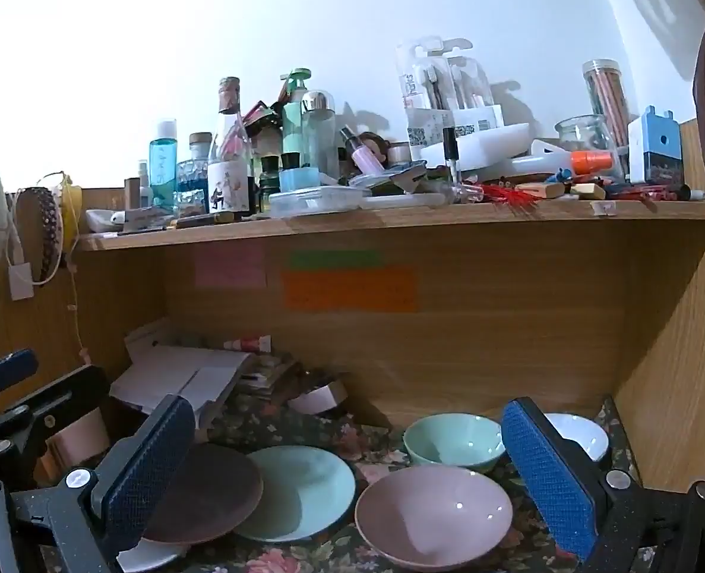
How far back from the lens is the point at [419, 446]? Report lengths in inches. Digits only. 19.1
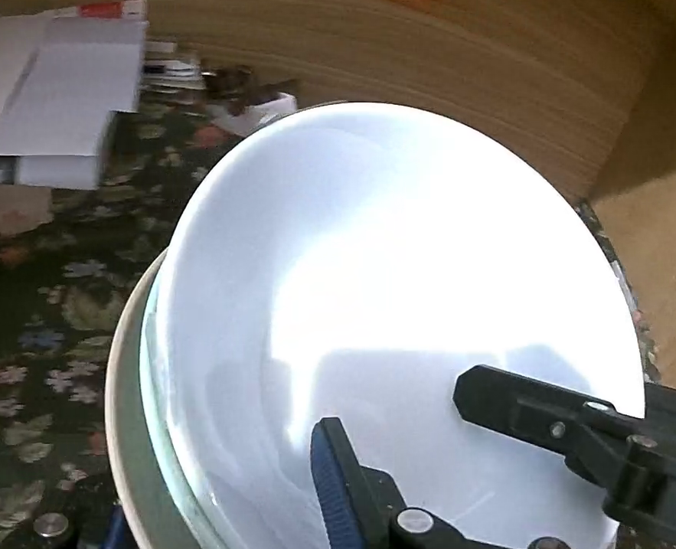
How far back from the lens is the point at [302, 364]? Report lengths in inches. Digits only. 5.4
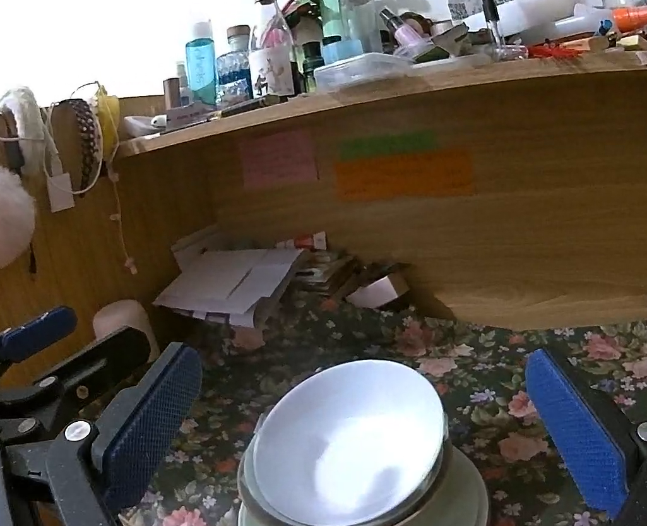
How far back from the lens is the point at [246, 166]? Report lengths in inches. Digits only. 25.8
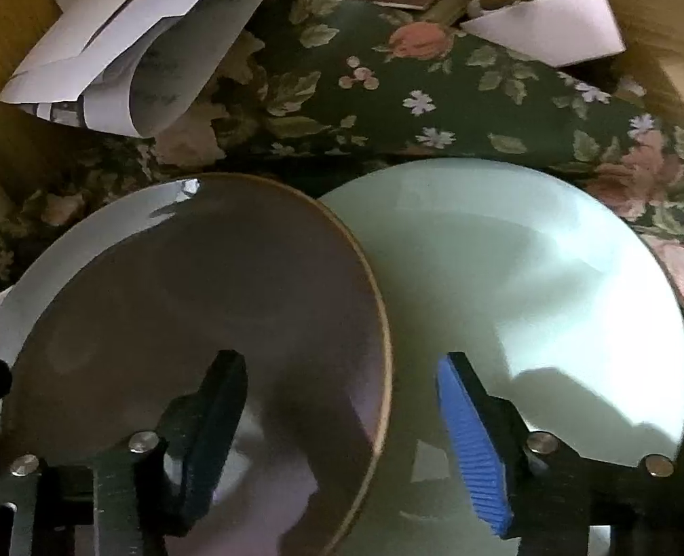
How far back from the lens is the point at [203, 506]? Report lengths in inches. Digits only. 2.8
